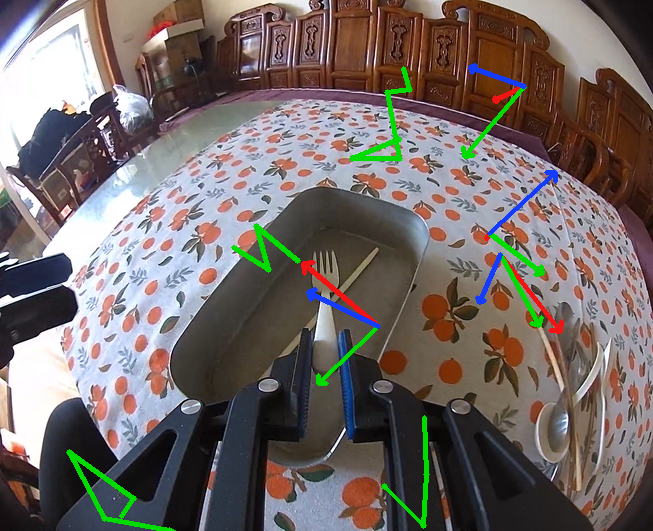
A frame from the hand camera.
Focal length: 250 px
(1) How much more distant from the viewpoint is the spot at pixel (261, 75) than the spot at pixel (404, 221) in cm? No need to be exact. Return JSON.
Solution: {"result_cm": 97}
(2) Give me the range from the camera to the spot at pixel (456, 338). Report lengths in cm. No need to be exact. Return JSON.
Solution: {"result_cm": 19}
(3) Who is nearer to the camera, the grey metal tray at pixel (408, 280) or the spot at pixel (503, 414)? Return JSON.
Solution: {"result": "spot at pixel (503, 414)"}
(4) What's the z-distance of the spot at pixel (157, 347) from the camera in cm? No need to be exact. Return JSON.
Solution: {"result_cm": 20}
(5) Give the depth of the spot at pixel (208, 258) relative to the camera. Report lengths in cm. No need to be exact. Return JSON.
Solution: {"result_cm": 26}
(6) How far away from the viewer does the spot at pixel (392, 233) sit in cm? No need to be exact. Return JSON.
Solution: {"result_cm": 23}
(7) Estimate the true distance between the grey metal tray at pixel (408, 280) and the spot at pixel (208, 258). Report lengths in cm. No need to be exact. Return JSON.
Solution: {"result_cm": 21}
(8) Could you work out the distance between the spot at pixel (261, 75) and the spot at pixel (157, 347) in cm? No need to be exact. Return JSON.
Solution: {"result_cm": 167}
